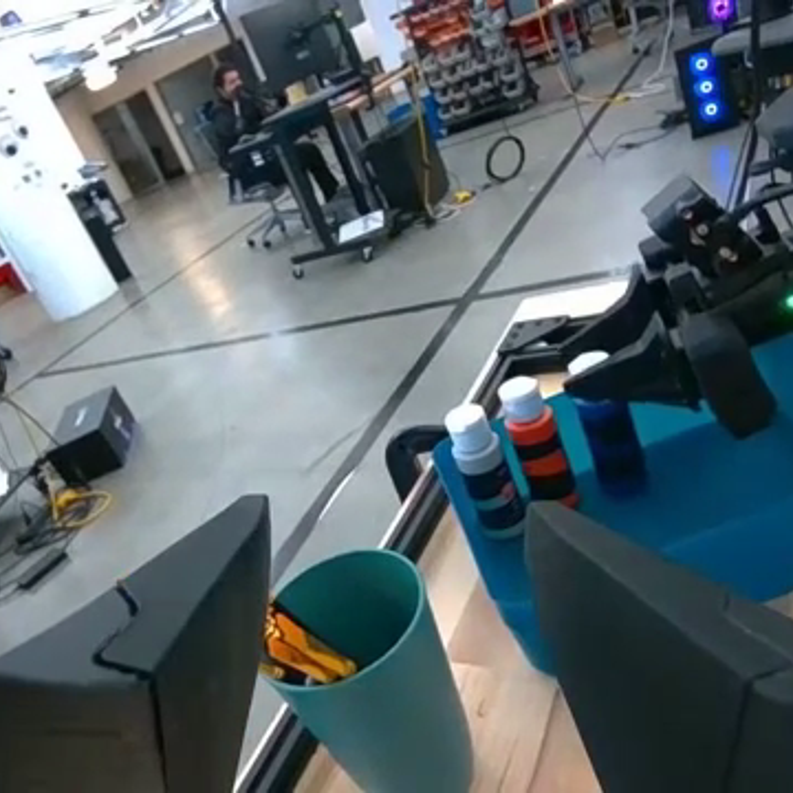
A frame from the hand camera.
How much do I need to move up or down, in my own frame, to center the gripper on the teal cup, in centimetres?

down by 17.7 cm

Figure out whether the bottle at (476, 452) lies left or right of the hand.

right

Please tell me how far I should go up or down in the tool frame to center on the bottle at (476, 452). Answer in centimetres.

down by 13.9 cm

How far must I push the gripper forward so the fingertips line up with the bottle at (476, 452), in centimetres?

34.3 cm

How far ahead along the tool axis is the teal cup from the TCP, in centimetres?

14.6 cm

